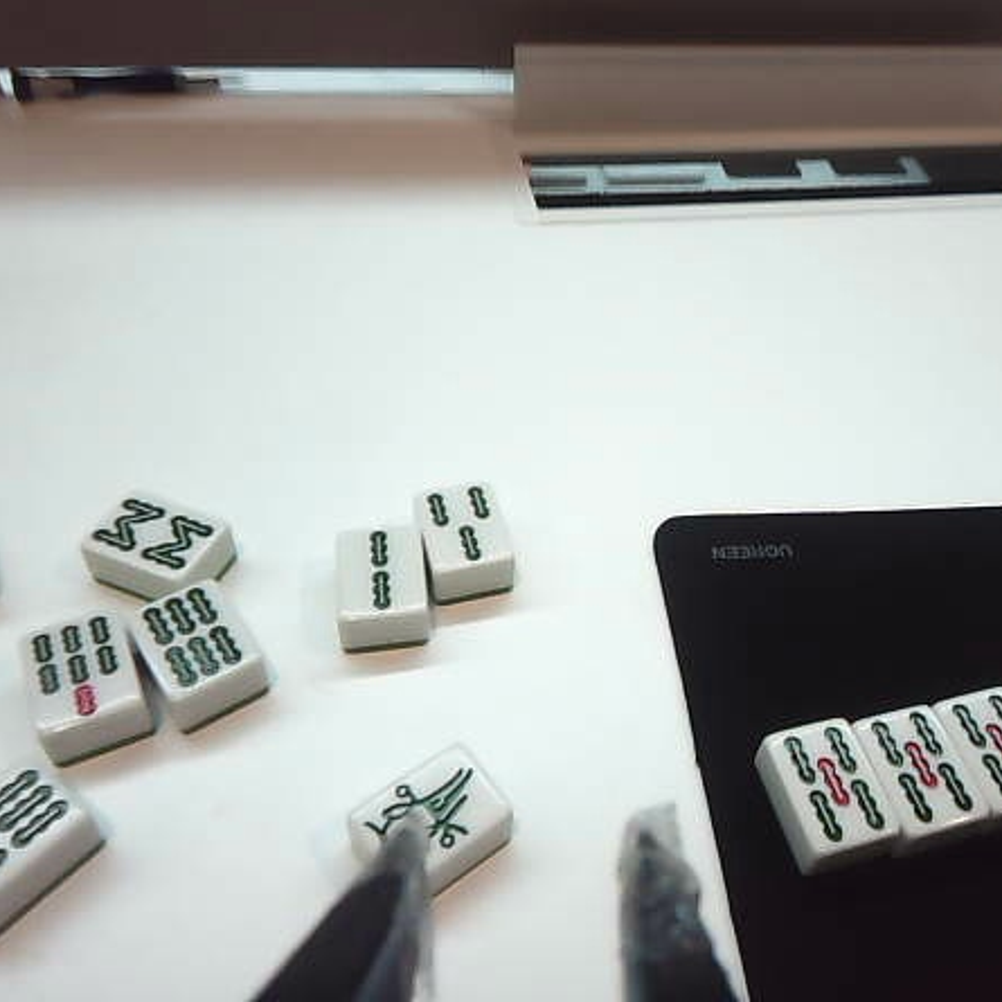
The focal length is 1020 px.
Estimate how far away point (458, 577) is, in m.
0.399
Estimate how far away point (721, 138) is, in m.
0.703
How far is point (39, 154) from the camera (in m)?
0.596
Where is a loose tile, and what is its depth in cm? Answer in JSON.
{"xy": [435, 811], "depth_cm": 32.8}
